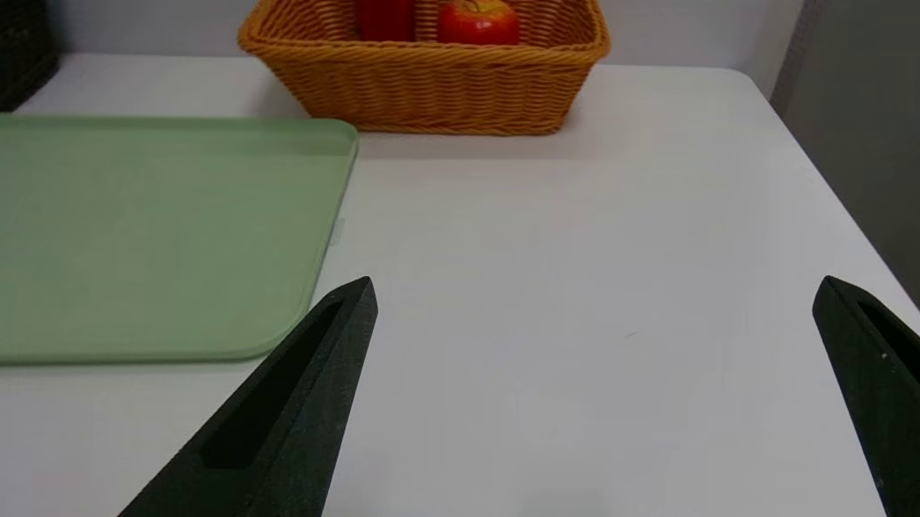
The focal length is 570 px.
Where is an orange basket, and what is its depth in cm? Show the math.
Position in the image: (424, 83)
Edges: (268, 67), (591, 67)
Apparent size = 591 - 268 = 323 px
Actual size: about 25.2 cm
Distance = focal length * actual size / apparent size = 570 * 25.2 / 323 = 44.5 cm
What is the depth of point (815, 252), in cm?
41.7
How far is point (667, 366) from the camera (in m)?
0.334
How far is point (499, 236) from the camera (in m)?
0.408
